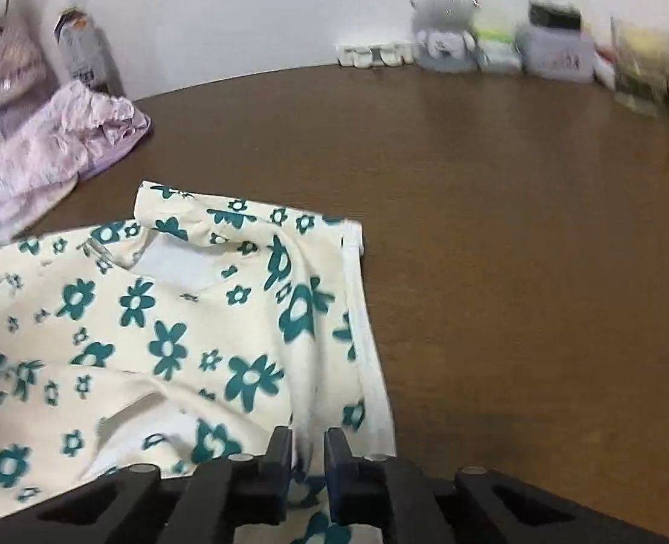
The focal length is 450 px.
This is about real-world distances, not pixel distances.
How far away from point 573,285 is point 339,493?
209 millimetres

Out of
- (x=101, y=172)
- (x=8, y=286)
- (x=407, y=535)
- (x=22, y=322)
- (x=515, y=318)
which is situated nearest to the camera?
(x=407, y=535)

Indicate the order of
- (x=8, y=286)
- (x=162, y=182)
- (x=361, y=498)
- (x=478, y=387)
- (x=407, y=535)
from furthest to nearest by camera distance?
1. (x=162, y=182)
2. (x=8, y=286)
3. (x=478, y=387)
4. (x=361, y=498)
5. (x=407, y=535)

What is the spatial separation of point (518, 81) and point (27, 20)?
78.0 centimetres

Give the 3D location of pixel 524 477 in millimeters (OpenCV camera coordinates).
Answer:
(81, 82, 162)

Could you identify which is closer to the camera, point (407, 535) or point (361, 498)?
point (407, 535)

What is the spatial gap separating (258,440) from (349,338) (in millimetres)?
75

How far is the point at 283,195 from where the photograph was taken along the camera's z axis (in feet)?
1.136

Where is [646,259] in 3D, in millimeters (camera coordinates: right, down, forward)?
(207, -15, 249)

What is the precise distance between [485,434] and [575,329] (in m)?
0.083

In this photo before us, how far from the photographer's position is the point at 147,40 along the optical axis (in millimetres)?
609

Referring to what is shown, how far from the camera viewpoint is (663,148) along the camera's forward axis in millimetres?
361

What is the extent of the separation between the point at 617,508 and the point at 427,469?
0.087m

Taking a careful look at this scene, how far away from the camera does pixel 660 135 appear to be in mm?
386

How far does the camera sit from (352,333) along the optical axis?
0.722 ft

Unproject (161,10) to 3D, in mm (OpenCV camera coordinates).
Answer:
(-254, -412, 577)

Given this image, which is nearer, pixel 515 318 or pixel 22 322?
pixel 515 318

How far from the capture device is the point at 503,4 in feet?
1.752

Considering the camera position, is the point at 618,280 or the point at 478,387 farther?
the point at 618,280

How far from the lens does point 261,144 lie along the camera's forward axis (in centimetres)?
42.5

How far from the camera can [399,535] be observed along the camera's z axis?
2.41 inches

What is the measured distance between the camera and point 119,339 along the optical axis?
241mm

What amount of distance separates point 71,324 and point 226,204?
5.17 inches
